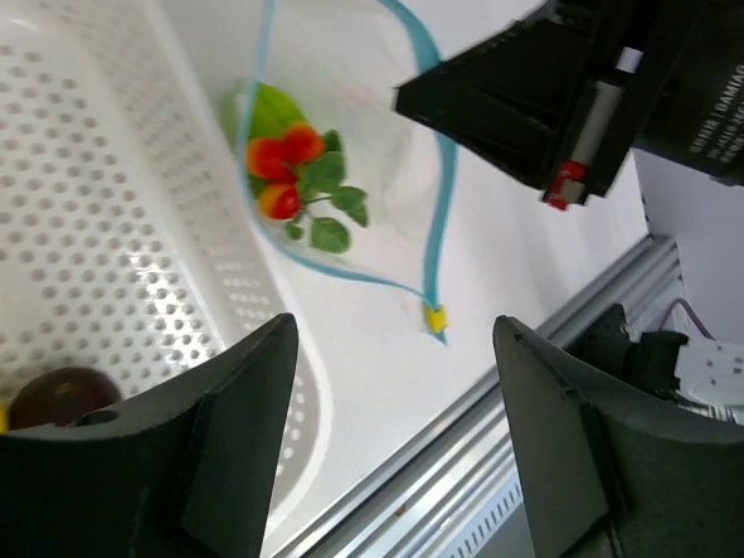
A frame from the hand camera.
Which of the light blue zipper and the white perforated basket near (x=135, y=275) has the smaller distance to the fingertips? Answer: The light blue zipper is nearer.
